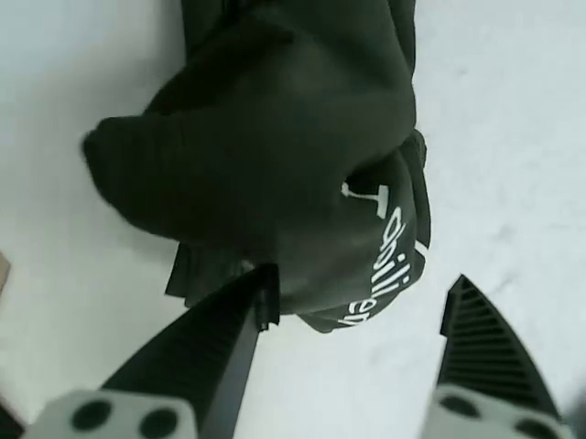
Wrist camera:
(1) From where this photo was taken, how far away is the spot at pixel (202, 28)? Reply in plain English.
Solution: 17.6 centimetres from the camera.
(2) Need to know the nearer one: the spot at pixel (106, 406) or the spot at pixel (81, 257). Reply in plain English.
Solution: Going with the spot at pixel (106, 406).
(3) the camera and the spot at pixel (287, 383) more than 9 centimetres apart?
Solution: yes
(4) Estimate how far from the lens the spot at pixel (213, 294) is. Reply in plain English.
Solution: 11.3 centimetres, roughly.
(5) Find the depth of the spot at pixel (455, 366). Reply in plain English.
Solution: About 9.0 centimetres.
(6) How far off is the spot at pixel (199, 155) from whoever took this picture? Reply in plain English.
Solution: 11.1 centimetres from the camera.
